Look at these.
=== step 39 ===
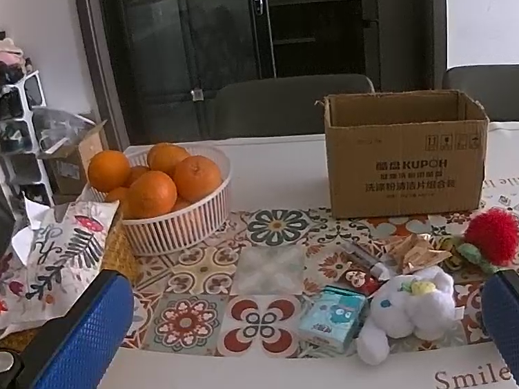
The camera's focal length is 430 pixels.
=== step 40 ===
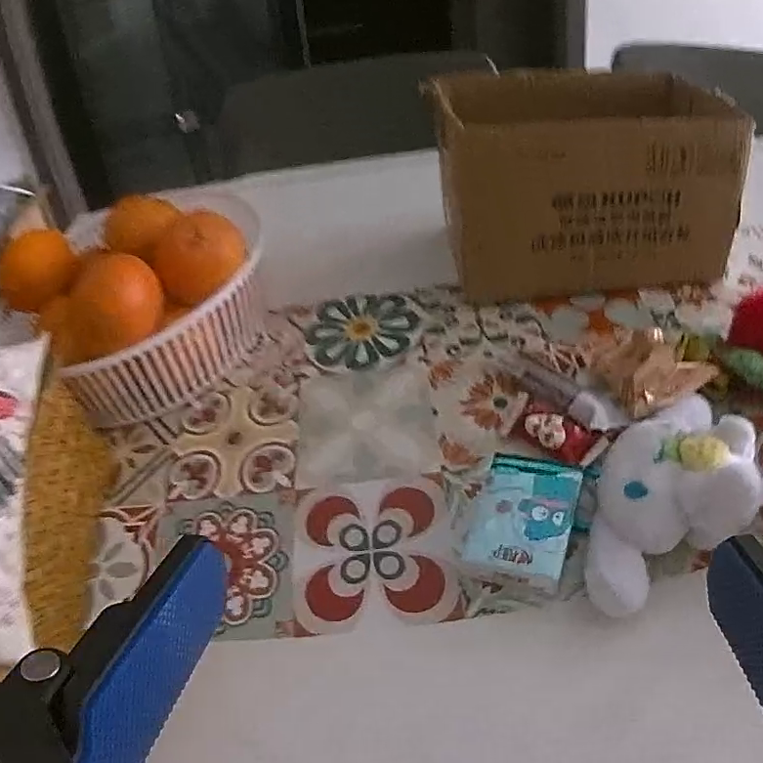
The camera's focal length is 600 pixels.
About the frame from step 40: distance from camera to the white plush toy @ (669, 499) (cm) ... 28.9
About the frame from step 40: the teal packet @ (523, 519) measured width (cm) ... 5.6
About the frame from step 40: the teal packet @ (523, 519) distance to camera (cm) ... 30.6
